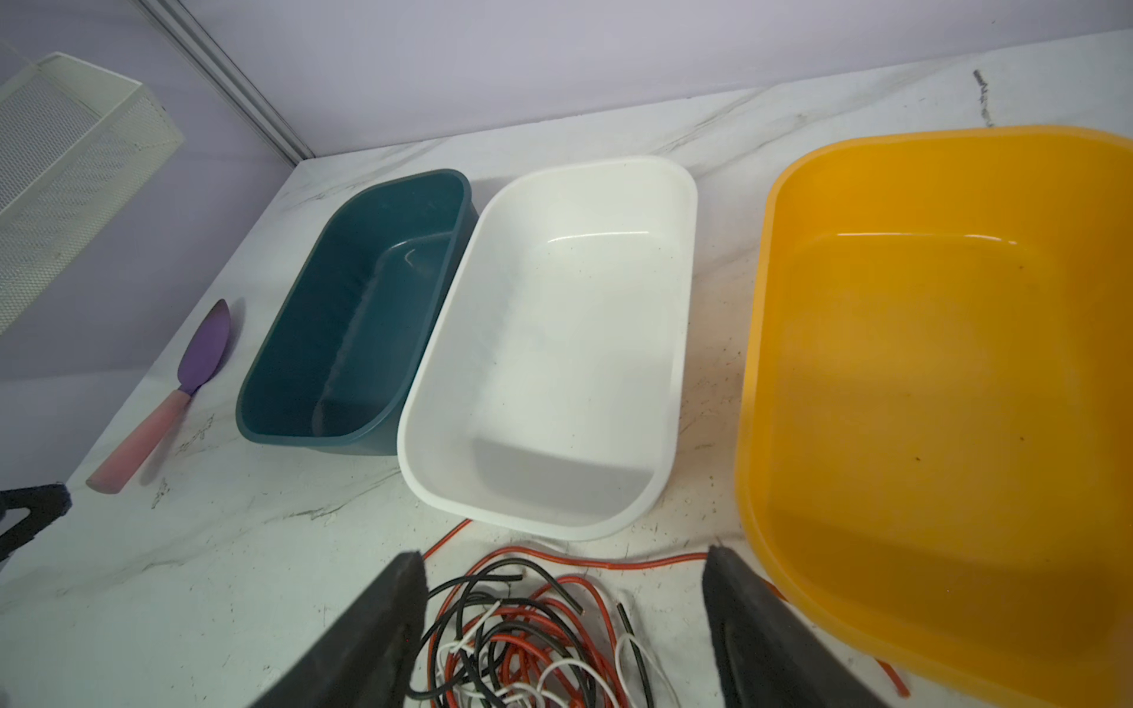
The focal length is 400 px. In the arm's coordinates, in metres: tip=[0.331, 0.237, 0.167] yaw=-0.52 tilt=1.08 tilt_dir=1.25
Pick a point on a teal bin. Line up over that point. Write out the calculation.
Teal bin: pixel (324, 389)
Where the gripper would land: (652, 597)
Error right in the image ≈ -0.273 m
Error up in the image ≈ 0.156 m
Image right, in the arm's axes = (cos(yaw), sin(yaw)) = (cos(-0.52), sin(-0.52)) = (0.868, -0.497)
Image up, in the arm's axes = (-sin(yaw), cos(yaw)) = (0.497, 0.868)
Move = error right * image right + error up * image up = -0.273 * (0.868, -0.497) + 0.156 * (0.497, 0.868) = (-0.159, 0.271) m
Goal = tip + move = (0.331, 0.237) + (-0.159, 0.271) = (0.172, 0.508) m
Length of the move = sqrt((-0.159)^2 + 0.271^2) = 0.314 m
Lined up already (within 0.02 m)? 0.314 >= 0.02, so no
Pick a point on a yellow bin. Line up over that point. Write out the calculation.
Yellow bin: pixel (934, 458)
Where the gripper would land: (652, 597)
Error right in the image ≈ 0.150 m
Error up in the image ≈ 0.054 m
Image right, in the arm's axes = (cos(yaw), sin(yaw)) = (cos(-0.52), sin(-0.52)) = (0.868, -0.497)
Image up, in the arm's axes = (-sin(yaw), cos(yaw)) = (0.497, 0.868)
Move = error right * image right + error up * image up = 0.150 * (0.868, -0.497) + 0.054 * (0.497, 0.868) = (0.157, -0.028) m
Goal = tip + move = (0.331, 0.237) + (0.157, -0.028) = (0.488, 0.209) m
Length of the move = sqrt(0.157^2 + (-0.028)^2) = 0.159 m
Lined up already (within 0.02 m)? 0.159 >= 0.02, so no
